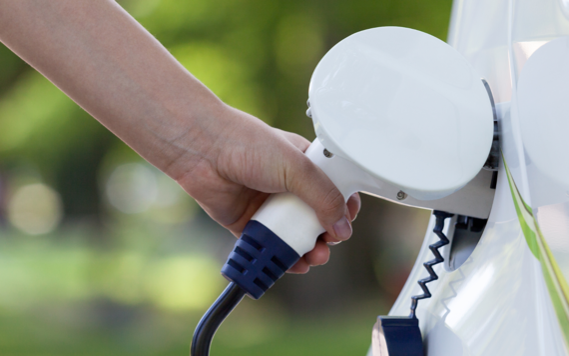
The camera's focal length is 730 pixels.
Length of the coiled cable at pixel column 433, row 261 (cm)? 7.5
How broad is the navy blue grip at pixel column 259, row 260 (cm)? 4.5
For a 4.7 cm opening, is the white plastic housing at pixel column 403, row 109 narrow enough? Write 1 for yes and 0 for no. 0
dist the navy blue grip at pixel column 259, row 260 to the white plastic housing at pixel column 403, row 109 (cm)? 16.2
